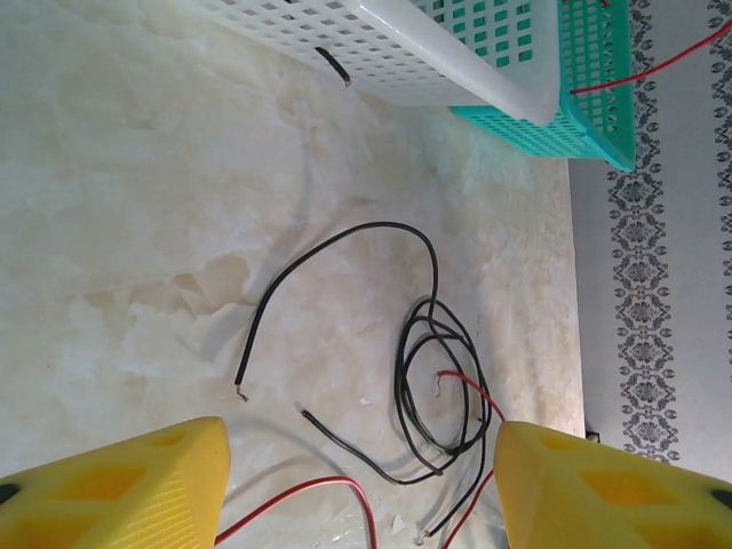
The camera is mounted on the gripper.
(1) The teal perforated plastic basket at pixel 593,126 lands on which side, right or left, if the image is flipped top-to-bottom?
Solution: right
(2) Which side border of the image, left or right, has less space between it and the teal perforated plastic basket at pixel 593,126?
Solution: right
